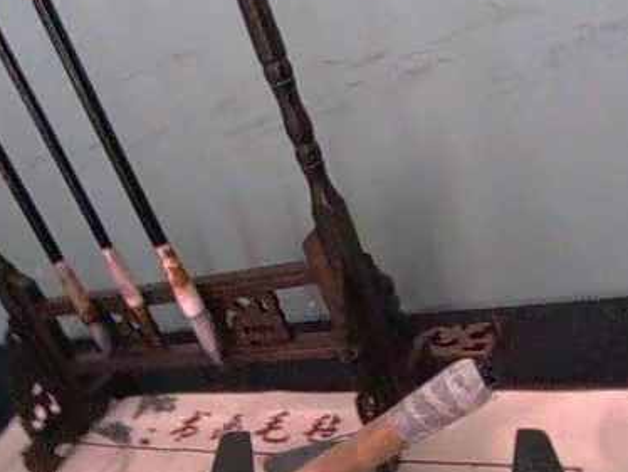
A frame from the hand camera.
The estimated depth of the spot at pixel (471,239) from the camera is 42.9 cm.
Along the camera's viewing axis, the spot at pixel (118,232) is 57.0 cm out.
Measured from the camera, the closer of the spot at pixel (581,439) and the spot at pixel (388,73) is the spot at pixel (581,439).
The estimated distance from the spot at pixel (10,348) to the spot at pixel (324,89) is 27.1 cm.
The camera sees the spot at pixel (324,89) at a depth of 42.2 cm.
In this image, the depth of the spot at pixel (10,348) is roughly 45.2 cm.
